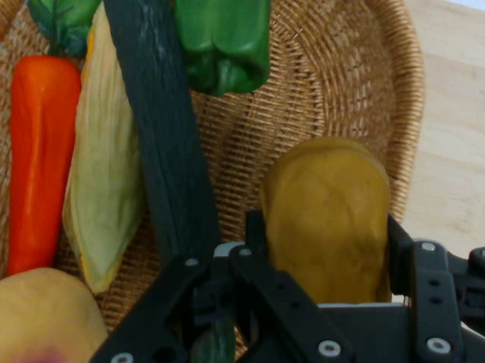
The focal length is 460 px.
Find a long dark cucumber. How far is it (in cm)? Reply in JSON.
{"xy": [167, 150], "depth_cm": 25.2}
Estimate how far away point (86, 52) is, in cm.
30.5
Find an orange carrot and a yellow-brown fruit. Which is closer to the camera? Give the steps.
Orange carrot: at (42, 159), depth ≈ 28.8 cm
Yellow-brown fruit: at (325, 203), depth ≈ 16.3 cm
Comparison: 16.3 < 28.8
Closer to the camera: yellow-brown fruit
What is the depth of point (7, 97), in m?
0.306
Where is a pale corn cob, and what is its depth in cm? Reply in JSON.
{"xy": [106, 189], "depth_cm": 27.6}
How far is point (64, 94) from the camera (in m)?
0.290
